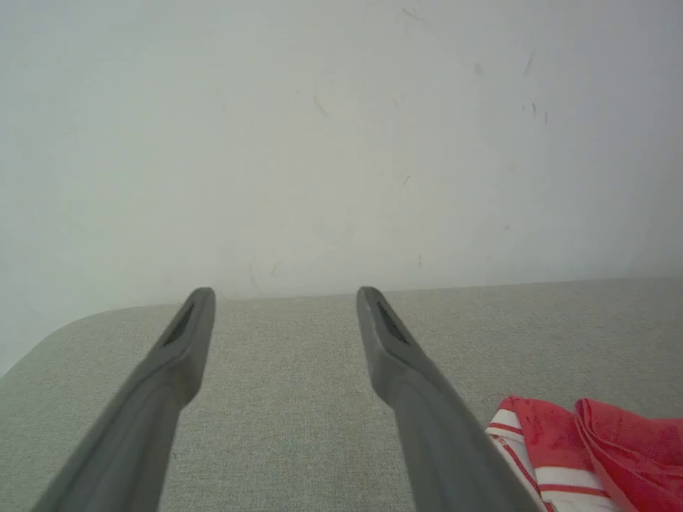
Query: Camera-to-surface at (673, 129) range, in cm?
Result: The surface at (673, 129) lies at roughly 49.5 cm from the camera.
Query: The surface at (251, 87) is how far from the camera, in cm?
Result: In this image, the depth of the surface at (251, 87) is roughly 41.4 cm.
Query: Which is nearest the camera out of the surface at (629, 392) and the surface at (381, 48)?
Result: Of the surface at (629, 392) and the surface at (381, 48), the camera is closer to the surface at (629, 392).
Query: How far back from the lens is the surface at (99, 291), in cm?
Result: As far as I can tell, the surface at (99, 291) is 50.5 cm from the camera.
